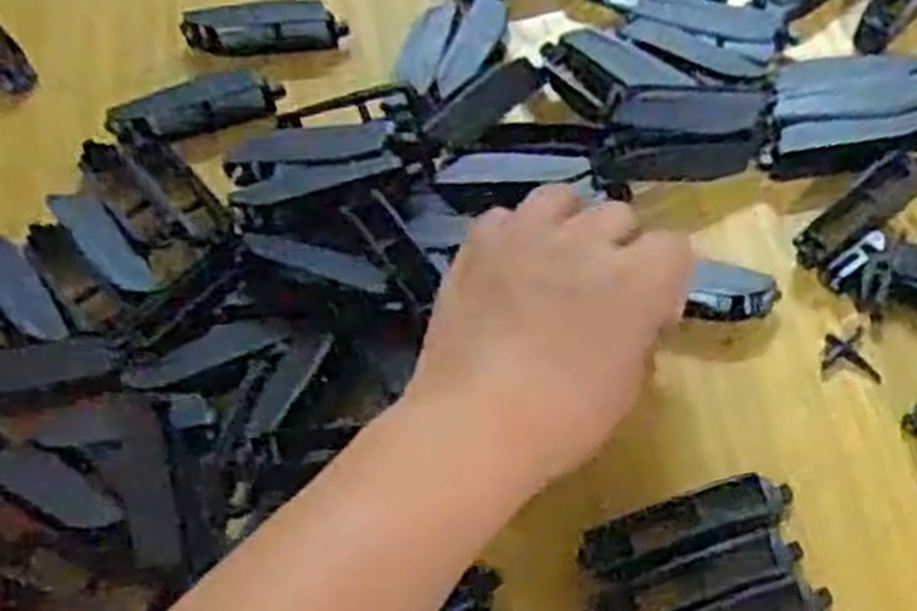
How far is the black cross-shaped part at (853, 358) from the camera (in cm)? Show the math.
Opposite edges: (821, 373), (879, 373)
Actual span ~ 2.2 cm
Apparent span = 879 - 821 = 58 px
Focal length ~ 1100 px
Depth = focal length * actual span / apparent span = 1100 * 2.2 / 58 = 41.7 cm
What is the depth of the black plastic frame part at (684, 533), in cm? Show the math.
Opposite edges: (578, 563), (788, 487)
Actual span ~ 7.8 cm
Apparent span = sqrt((788 - 578)**2 + (563 - 487)**2) = 223 px
Depth = focal length * actual span / apparent span = 1100 * 7.8 / 223 = 38.5 cm
